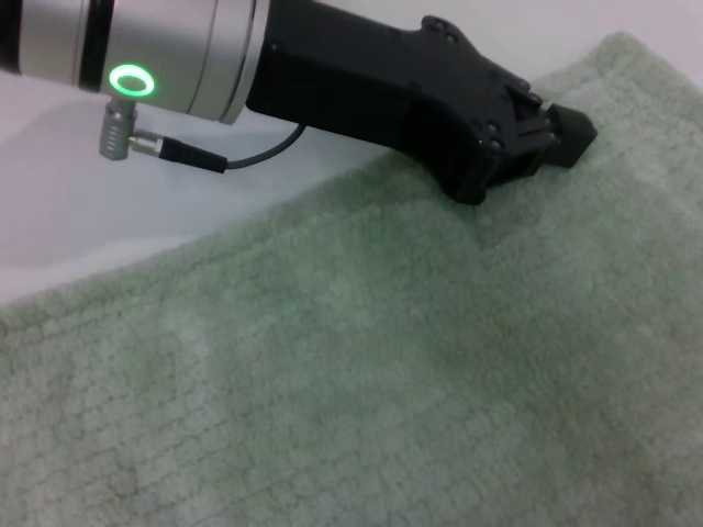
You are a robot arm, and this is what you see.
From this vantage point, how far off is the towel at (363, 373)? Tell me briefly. The camera is 24.0 centimetres from the towel at (363, 373).
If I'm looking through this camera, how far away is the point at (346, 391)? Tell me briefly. Estimated at 23.7 centimetres.
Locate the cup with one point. I don't see the cup anywhere in the frame.
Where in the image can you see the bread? I'd need a view that shows the bread, and this one doesn't.
